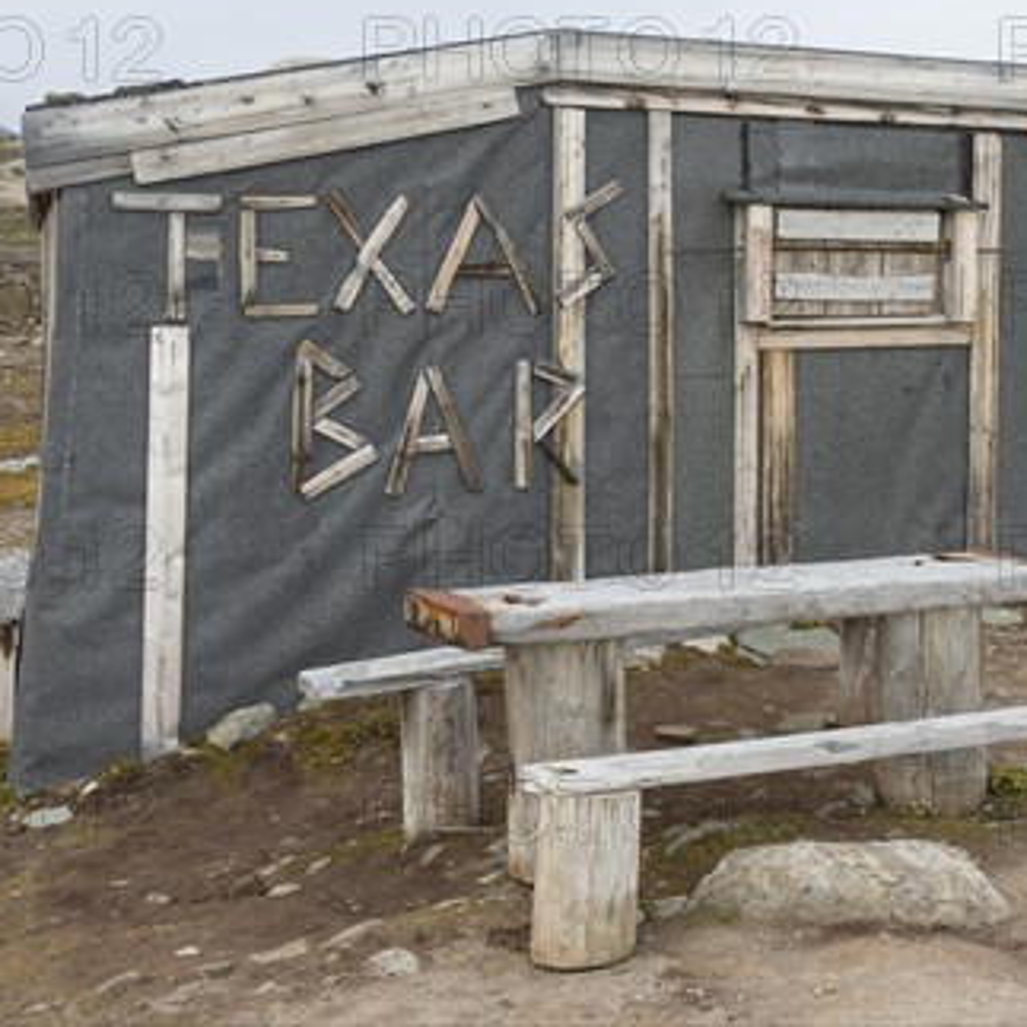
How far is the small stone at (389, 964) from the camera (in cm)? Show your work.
Opposite edges: (364, 964), (420, 959)
True size ≈ 16.3 cm
Size in the image = sqrt((420 - 364)^2 + (964 - 959)^2) = 56 px
Focal length ≈ 1520 px
Distance = focal length * true size / size in the image = 1520 * 16.3 / 56 = 442.4 cm
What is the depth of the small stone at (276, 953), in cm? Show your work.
Opposite edges: (253, 963), (309, 944)
True size ≈ 18.8 cm
Size in the image = sqrt((309 - 253)^2 + (963 - 944)^2) = 59 px
Distance = focal length * true size / size in the image = 1520 * 18.8 / 59 = 484.3 cm
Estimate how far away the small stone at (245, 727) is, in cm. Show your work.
Opposite edges: (206, 744), (275, 709)
True size ≈ 37.3 cm
Size in the image = sqrt((275 - 206)^2 + (744 - 709)^2) = 77 px
Distance = focal length * true size / size in the image = 1520 * 37.3 / 77 = 736.3 cm
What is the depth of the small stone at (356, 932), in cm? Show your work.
Opposite edges: (325, 949), (381, 919)
True size ≈ 20.2 cm
Size in the image = sqrt((381 - 325)^2 + (949 - 919)^2) = 64 px
Distance = focal length * true size / size in the image = 1520 * 20.2 / 64 = 479.8 cm
